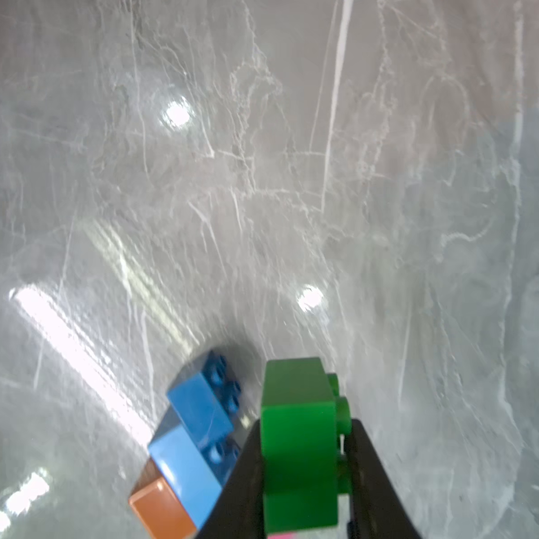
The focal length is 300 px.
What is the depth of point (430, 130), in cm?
19.4
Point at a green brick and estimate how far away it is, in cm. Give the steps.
Position in the image: (305, 414)
Edges: (261, 447), (338, 443)
Span in pixels = √((338 − 261)² + (447 − 443)²) = 77 px
Physical span ≈ 1.9 cm
Depth = focal length × physical span / span in pixels = 300 × 1.9 / 77 = 7.4 cm
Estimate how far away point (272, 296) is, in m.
0.181
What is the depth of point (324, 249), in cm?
18.5
